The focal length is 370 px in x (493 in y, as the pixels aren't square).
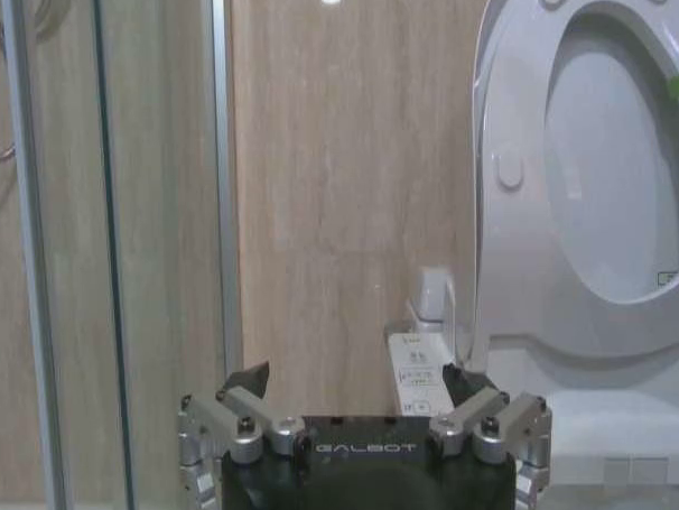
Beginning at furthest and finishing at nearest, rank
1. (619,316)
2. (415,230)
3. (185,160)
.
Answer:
(415,230) > (185,160) > (619,316)

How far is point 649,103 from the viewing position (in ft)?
1.637

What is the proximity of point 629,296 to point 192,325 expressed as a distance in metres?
0.750

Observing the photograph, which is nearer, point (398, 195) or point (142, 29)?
point (142, 29)

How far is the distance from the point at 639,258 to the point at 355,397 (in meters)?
0.554

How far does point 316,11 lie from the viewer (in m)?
0.781

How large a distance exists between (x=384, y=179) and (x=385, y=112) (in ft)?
0.355

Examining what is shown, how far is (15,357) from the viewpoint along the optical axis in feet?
2.670

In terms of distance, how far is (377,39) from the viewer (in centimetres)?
78.2

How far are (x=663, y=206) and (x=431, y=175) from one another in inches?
15.73

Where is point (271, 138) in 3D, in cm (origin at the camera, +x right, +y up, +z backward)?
(-14.7, 18.8, -79.0)

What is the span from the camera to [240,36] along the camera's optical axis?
2.570ft

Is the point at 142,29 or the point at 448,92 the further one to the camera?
the point at 448,92

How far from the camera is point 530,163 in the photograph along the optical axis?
45.3cm

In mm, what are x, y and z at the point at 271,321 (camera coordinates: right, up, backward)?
(-148, -108, -796)

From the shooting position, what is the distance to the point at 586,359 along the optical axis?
46.9 centimetres

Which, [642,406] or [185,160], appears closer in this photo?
[642,406]

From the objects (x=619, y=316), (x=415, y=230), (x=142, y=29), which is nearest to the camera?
(x=619, y=316)

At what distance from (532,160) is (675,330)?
0.228 meters

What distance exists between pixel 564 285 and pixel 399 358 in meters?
0.231

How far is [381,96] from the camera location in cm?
78.7

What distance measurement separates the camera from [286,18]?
78.2cm

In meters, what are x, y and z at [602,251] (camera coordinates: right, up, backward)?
(0.367, 0.003, -0.502)
